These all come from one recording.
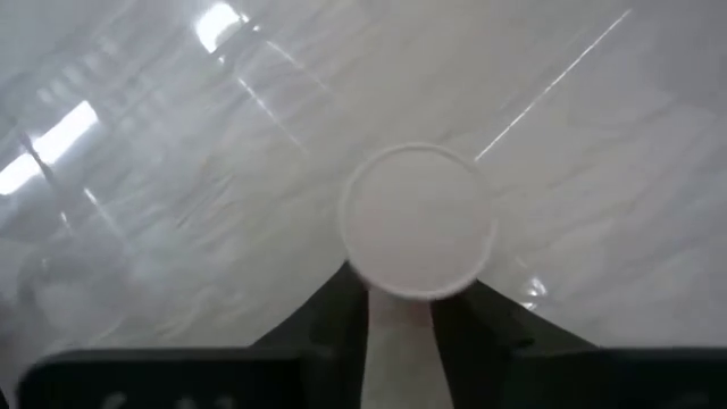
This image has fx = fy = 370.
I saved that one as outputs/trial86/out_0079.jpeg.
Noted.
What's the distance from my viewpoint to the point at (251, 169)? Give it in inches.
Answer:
The depth is 5.5 in.
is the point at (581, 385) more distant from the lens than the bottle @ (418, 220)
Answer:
nope
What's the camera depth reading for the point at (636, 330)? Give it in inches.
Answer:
I'd say 4.3 in.
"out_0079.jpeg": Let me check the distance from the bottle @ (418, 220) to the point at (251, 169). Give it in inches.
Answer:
Somewhere around 3.4 in.
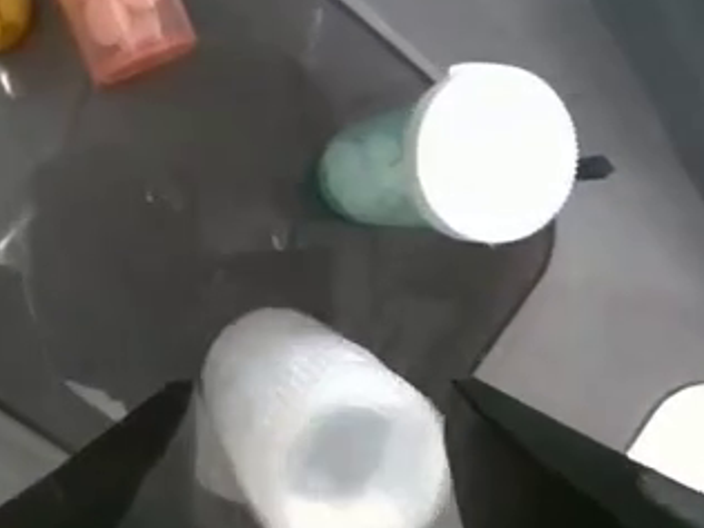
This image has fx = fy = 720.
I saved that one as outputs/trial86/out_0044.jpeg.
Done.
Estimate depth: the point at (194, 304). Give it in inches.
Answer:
6.4 in or so.
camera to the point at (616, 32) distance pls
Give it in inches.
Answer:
Around 7.4 in.
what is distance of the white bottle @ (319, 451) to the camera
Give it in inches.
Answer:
Approximately 4.1 in.
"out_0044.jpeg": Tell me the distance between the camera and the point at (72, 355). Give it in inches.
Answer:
Roughly 6.1 in from the viewpoint.
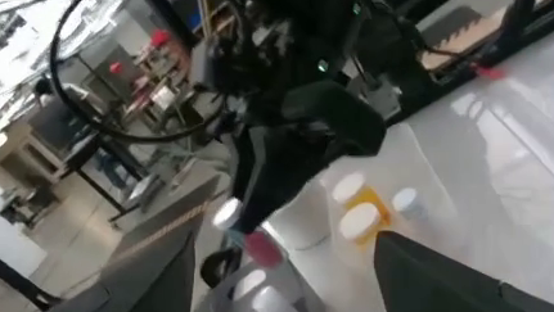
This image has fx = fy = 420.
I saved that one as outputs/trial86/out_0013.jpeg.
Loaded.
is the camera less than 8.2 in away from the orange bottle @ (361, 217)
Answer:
nope
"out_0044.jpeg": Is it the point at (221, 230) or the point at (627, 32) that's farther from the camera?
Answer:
It's the point at (627, 32).
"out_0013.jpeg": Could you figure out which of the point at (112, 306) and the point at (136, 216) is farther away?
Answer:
The more distant is the point at (136, 216).
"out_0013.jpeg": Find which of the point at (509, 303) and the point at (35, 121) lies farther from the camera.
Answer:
My answer is the point at (35, 121).
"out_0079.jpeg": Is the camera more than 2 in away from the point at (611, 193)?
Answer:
yep
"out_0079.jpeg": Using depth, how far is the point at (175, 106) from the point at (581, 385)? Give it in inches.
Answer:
Best guess: 6.5 in.
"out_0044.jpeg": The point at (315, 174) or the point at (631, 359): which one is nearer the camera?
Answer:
The closer one is the point at (315, 174).
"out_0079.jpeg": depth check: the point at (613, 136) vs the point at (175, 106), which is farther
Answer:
The point at (175, 106) is the more distant one.
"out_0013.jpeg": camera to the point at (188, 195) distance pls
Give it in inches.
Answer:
It's roughly 146.2 in from the lens.
